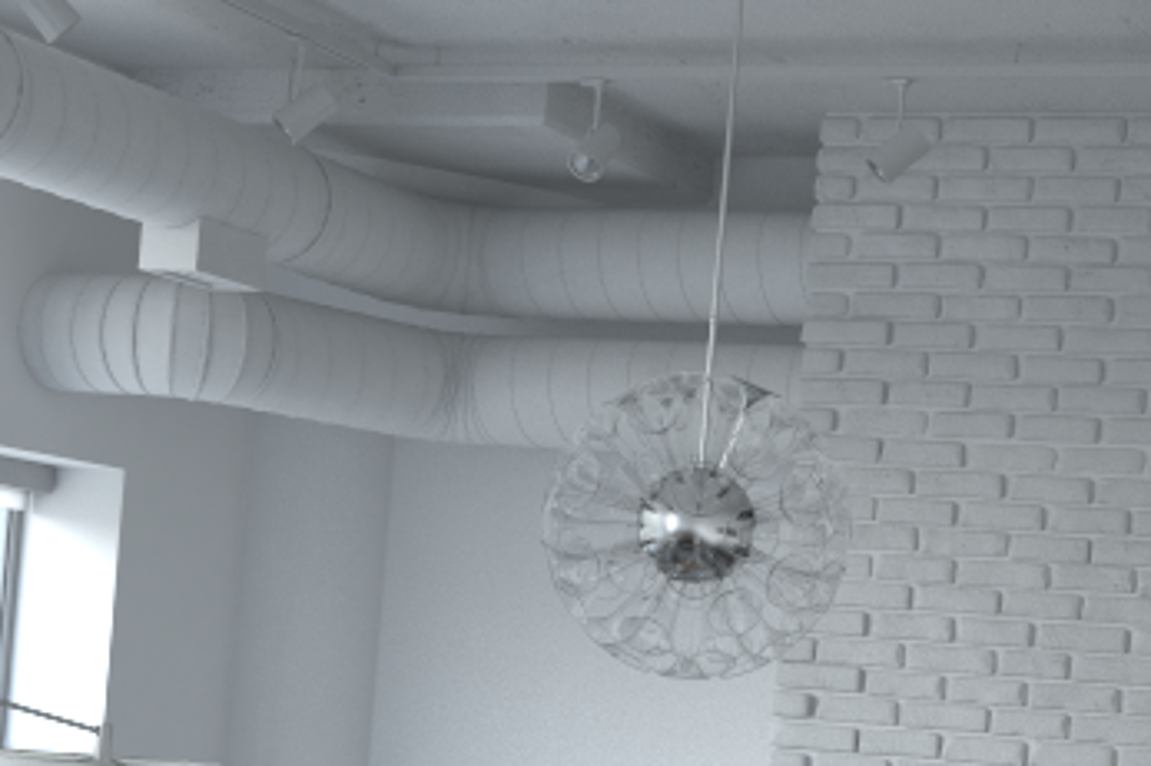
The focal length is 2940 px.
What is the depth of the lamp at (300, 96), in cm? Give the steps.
Edges: (303, 46), (276, 126)
Real size ≈ 19.9 cm
Apparent size = √((303 - 276)² + (126 - 46)²) = 84 px
Depth = focal length × real size / apparent size = 2940 × 19.9 / 84 = 696.5 cm
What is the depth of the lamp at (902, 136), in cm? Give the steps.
Edges: (909, 77), (873, 177)
Real size ≈ 24.9 cm
Apparent size = √((909 - 873)² + (177 - 77)²) = 106 px
Depth = focal length × real size / apparent size = 2940 × 24.9 / 106 = 690.6 cm
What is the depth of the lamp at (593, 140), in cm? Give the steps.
Edges: (603, 79), (575, 180)
Real size ≈ 25.6 cm
Apparent size = √((603 - 575)² + (180 - 79)²) = 105 px
Depth = focal length × real size / apparent size = 2940 × 25.6 / 105 = 716.8 cm
